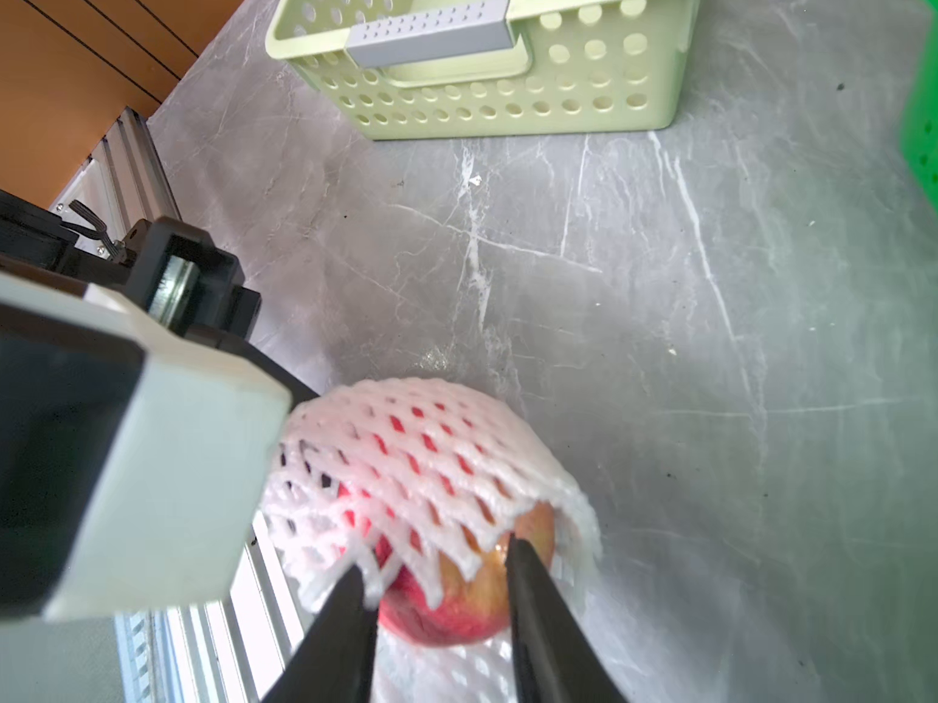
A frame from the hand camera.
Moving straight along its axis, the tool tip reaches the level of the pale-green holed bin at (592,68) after 14 cm.
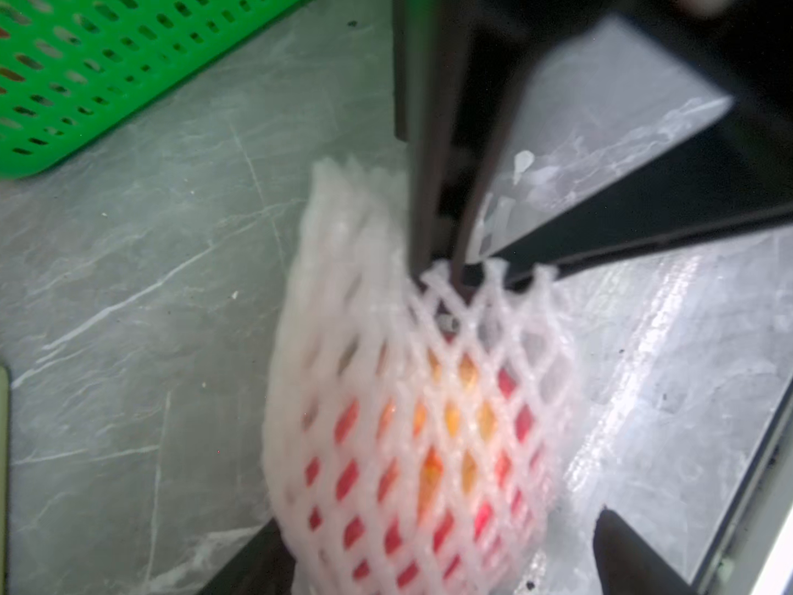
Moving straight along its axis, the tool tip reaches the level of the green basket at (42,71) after 9 cm.
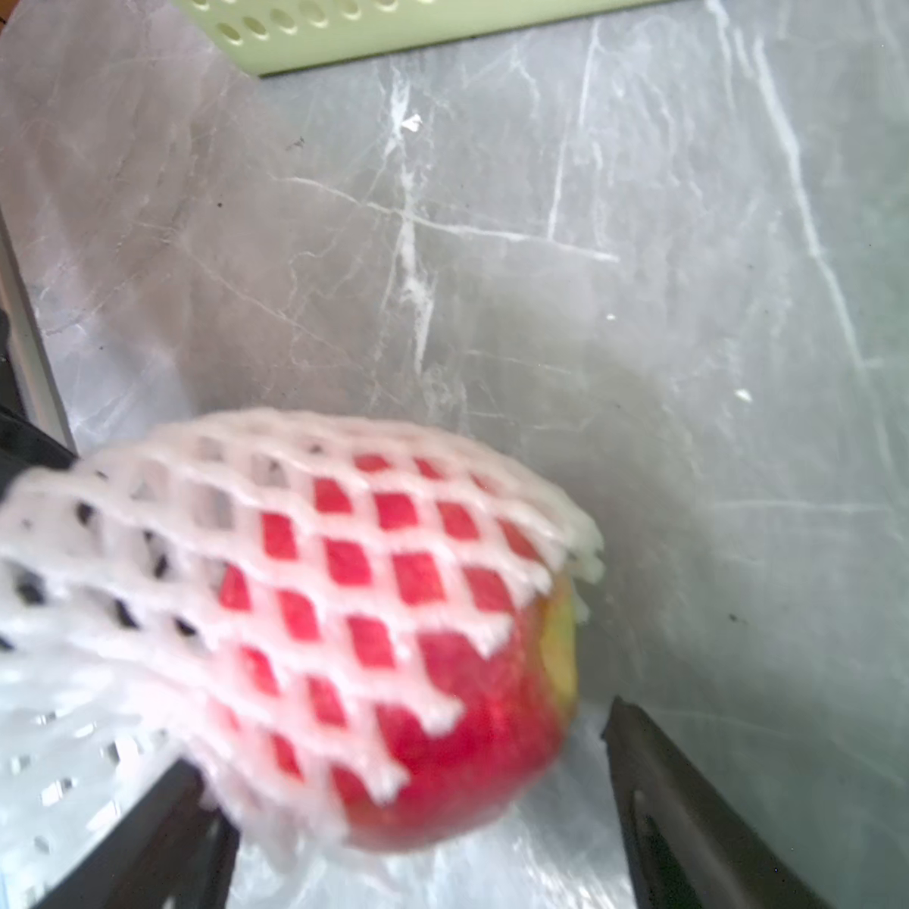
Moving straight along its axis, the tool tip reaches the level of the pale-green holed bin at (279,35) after 17 cm.
